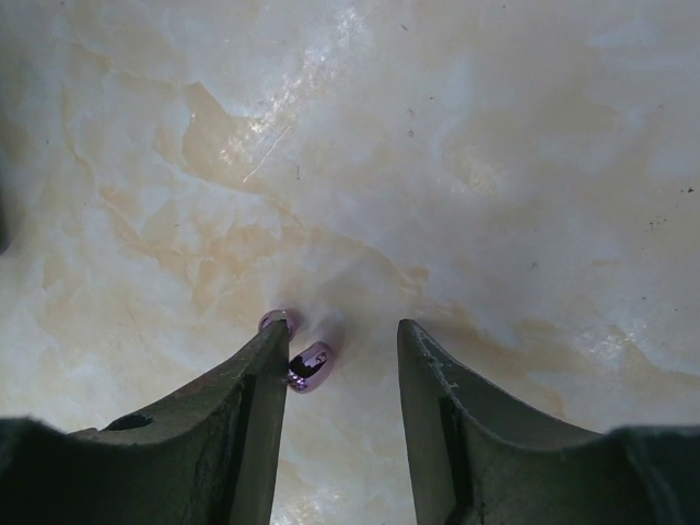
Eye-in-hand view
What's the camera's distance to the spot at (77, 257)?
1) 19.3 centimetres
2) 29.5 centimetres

1

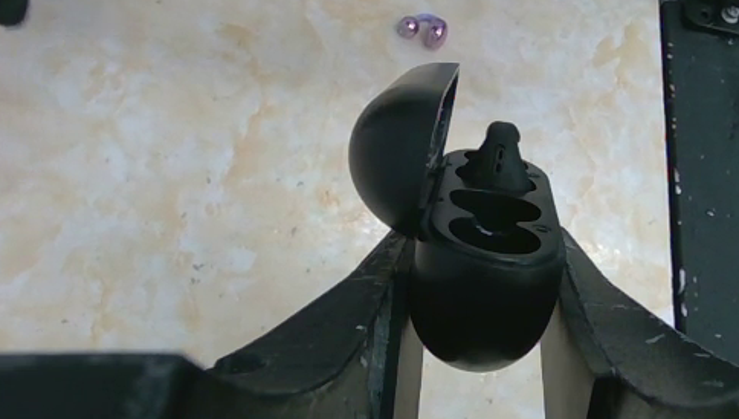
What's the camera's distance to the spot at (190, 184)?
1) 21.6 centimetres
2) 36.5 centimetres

2

